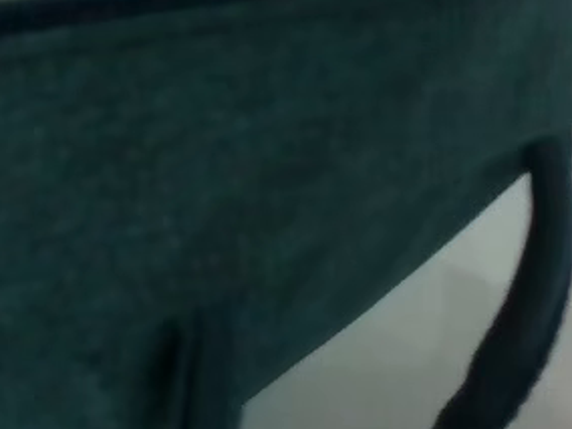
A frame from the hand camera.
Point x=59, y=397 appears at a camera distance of 0.204 meters.
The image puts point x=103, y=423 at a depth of 0.208 meters.
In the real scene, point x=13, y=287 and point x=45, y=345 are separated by 0.013 meters, point to point.
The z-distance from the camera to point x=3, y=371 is 0.201 meters.
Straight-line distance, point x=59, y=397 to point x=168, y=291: 0.030 meters.
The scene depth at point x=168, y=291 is 0.190 meters.
